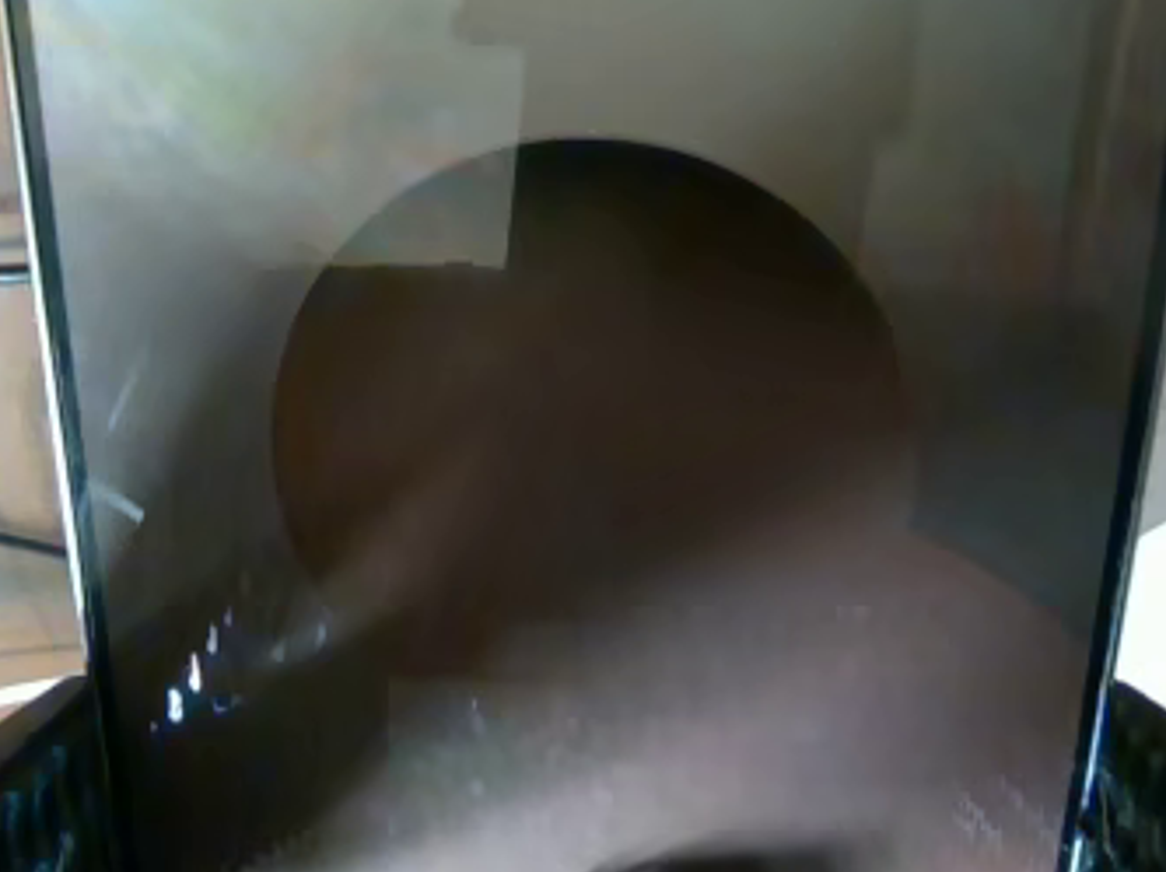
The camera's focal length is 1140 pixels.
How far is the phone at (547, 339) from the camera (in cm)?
8.0
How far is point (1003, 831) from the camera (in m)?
0.089
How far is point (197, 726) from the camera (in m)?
0.085
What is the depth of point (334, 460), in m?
0.081
